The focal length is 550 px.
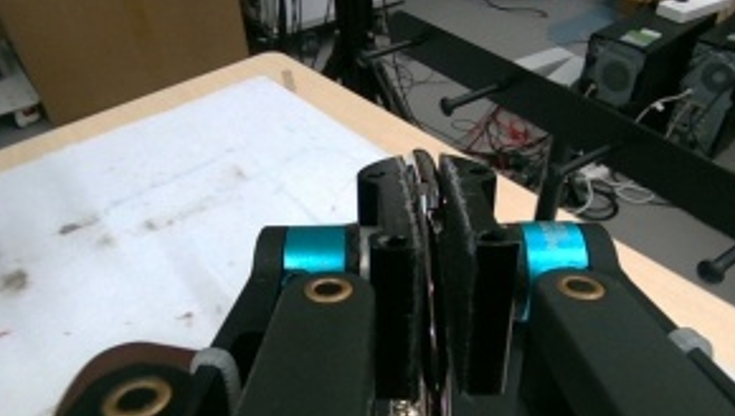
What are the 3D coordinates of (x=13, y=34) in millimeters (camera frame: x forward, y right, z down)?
(1749, -1099, -539)

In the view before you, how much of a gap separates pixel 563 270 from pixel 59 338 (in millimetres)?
413

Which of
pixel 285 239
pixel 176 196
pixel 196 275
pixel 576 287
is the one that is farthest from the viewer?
pixel 176 196

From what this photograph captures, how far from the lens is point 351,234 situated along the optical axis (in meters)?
0.097

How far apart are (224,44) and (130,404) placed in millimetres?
2140

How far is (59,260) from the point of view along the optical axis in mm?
459

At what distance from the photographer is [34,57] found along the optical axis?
1.798m

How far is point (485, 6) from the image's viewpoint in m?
2.543

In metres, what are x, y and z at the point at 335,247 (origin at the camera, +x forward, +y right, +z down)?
(0.095, -0.005, 0.007)

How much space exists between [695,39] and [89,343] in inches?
64.38

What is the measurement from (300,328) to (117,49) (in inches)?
81.14

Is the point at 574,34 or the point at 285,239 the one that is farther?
the point at 574,34

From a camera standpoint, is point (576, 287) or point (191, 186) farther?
point (191, 186)

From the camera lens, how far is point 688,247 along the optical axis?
1334 mm

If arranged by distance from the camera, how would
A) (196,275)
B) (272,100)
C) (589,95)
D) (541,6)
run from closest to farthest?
(196,275)
(272,100)
(589,95)
(541,6)

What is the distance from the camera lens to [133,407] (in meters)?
0.056

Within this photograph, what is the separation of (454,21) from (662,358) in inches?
99.64

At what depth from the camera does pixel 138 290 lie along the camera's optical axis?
0.429 meters

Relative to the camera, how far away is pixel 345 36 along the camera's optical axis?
1499mm

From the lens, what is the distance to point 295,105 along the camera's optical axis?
2.110ft

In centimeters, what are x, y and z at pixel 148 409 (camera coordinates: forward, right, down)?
(5.6, -2.2, 2.1)

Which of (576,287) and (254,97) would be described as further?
(254,97)

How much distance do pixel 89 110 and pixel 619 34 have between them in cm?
170.6
